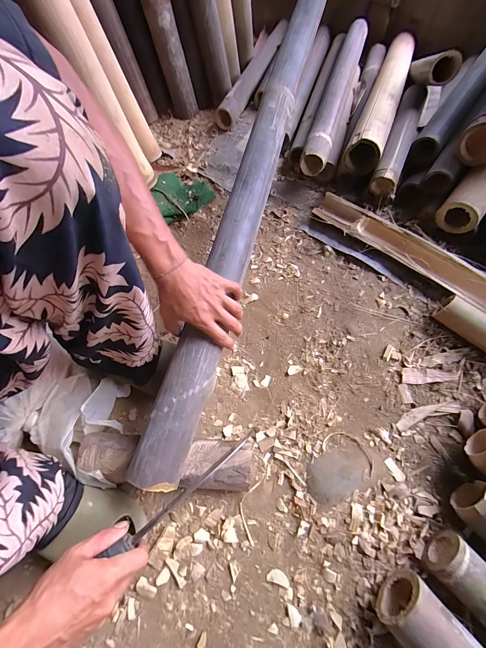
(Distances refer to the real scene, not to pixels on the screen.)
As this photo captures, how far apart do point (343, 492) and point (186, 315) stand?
1.213 feet

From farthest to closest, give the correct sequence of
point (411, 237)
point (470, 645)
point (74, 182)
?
1. point (411, 237)
2. point (470, 645)
3. point (74, 182)

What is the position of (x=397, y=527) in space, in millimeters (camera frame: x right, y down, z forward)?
(239, 316, 409)

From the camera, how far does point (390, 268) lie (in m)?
0.586

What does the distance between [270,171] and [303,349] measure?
1.160ft

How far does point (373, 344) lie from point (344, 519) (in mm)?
304

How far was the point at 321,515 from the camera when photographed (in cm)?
41.6

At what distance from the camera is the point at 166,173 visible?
747 millimetres

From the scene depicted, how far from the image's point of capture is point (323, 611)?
0.379 m

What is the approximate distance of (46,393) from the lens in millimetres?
479

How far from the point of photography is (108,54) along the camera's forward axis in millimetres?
592

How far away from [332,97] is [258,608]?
3.579 feet

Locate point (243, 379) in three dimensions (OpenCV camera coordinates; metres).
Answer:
(0.001, 0.109, 0.520)

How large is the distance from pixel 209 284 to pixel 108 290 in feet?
0.468

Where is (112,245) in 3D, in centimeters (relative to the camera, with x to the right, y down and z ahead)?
(-11.4, -6.8, 23.0)

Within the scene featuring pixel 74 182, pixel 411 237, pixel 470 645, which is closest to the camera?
pixel 74 182

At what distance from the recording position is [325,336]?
0.546 meters

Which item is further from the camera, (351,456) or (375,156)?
(375,156)

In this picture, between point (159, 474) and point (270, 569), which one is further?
point (270, 569)

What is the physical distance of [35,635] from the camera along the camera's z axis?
23.6 cm

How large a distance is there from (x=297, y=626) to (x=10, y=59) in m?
0.643

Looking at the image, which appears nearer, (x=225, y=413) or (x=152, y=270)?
(x=152, y=270)

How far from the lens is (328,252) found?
62.1 cm
